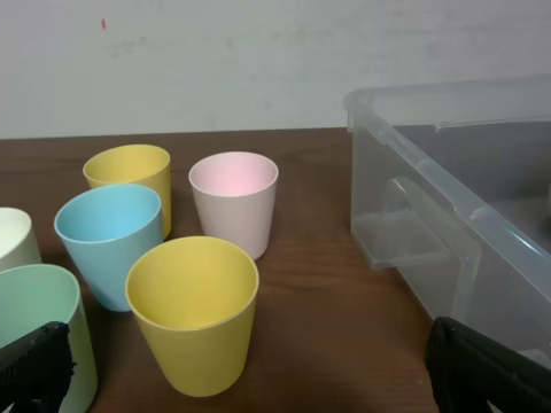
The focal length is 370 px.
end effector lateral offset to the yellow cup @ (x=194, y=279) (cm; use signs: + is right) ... -3
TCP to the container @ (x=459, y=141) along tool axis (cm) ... 27
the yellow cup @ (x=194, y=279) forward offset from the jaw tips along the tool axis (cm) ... 13
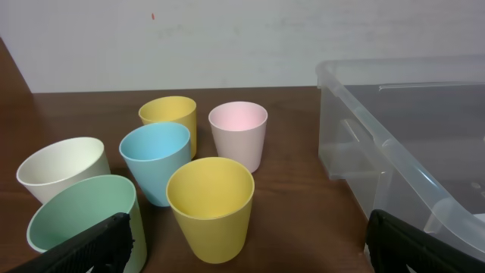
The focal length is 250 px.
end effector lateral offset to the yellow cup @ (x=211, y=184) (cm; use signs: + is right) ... -3
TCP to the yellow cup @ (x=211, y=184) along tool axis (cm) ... 13
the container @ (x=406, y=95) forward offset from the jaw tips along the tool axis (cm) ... 28
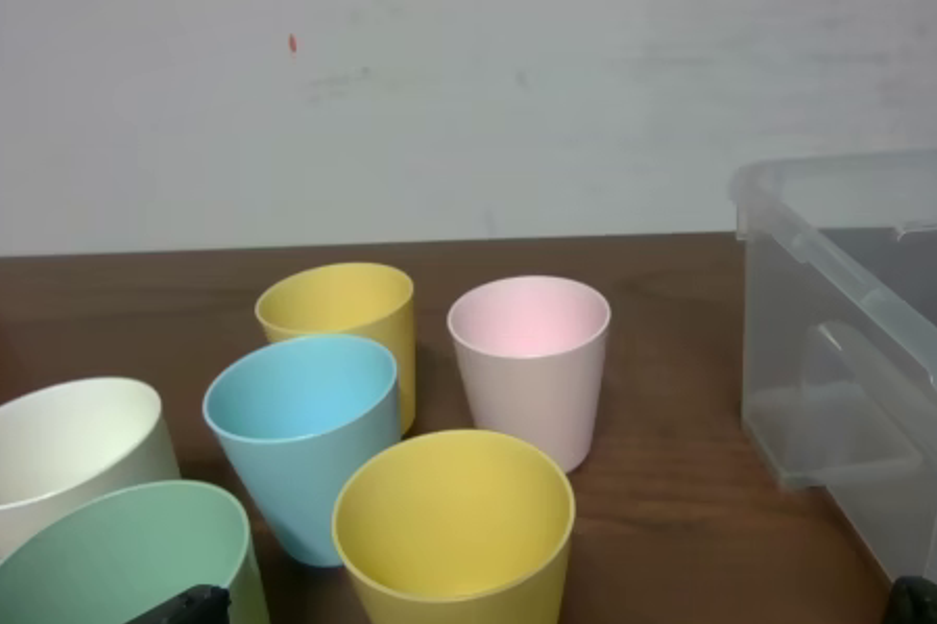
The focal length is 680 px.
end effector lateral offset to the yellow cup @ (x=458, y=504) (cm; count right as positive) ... -3
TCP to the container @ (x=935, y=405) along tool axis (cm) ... 10
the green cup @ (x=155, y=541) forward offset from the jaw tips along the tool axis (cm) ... 11
